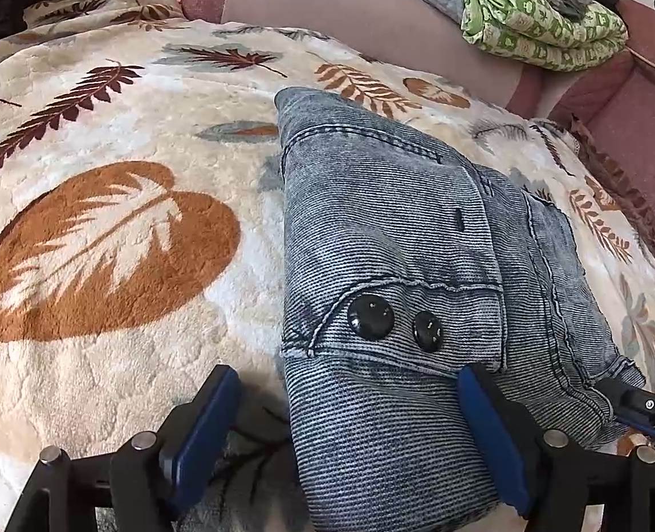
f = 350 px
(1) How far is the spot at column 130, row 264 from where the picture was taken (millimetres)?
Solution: 133
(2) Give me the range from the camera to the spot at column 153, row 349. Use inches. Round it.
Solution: 4
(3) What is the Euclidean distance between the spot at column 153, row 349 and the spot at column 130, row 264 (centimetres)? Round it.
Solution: 4
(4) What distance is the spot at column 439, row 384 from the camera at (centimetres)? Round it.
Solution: 10
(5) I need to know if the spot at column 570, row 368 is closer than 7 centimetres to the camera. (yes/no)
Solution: No
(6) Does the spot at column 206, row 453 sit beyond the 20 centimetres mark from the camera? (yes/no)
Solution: No
